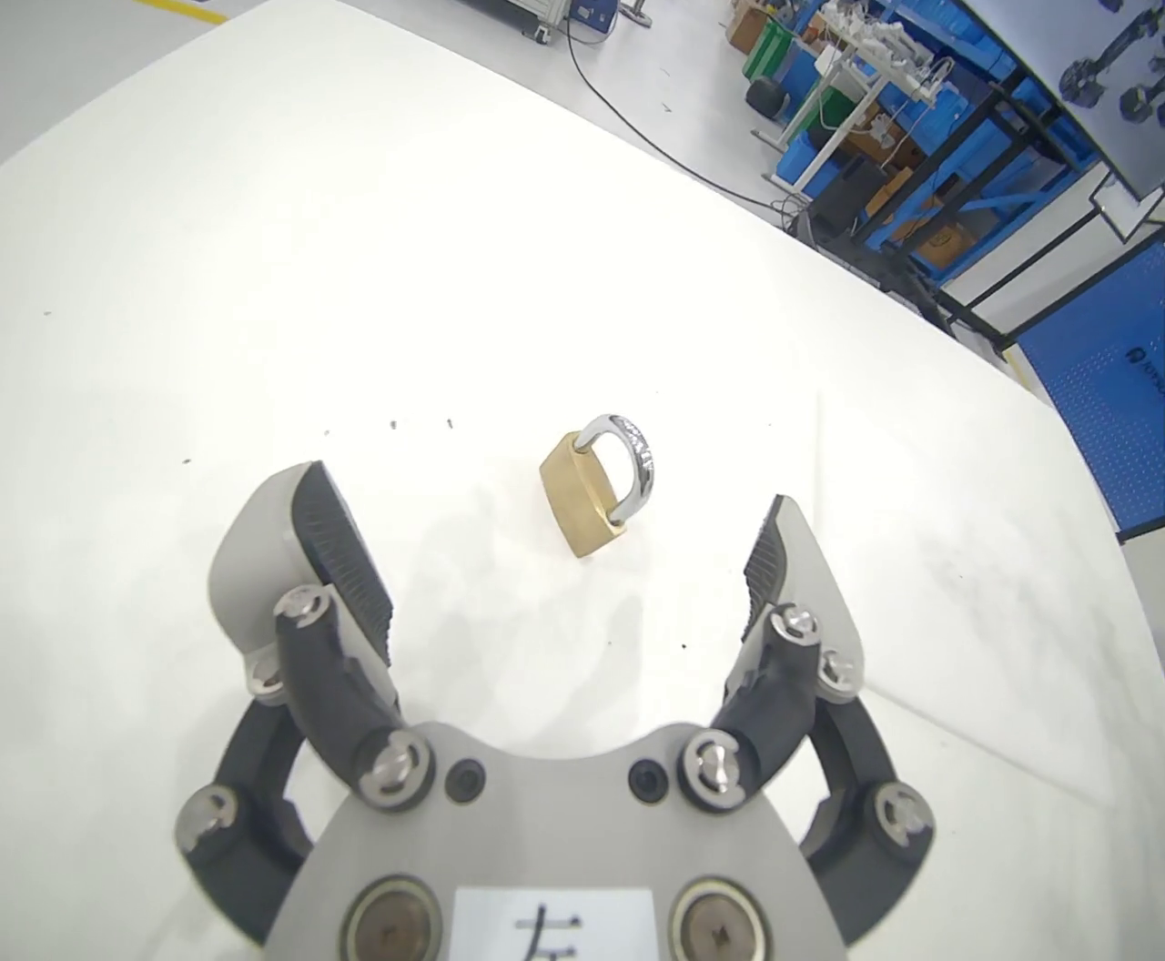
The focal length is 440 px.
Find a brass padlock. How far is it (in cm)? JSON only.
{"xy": [576, 505], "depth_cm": 17.6}
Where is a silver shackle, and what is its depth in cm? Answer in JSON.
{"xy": [635, 454], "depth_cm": 14.4}
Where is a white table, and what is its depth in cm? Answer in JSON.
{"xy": [274, 228], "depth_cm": 19.9}
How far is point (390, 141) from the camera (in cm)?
25.9
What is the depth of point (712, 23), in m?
4.240
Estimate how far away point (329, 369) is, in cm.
18.0
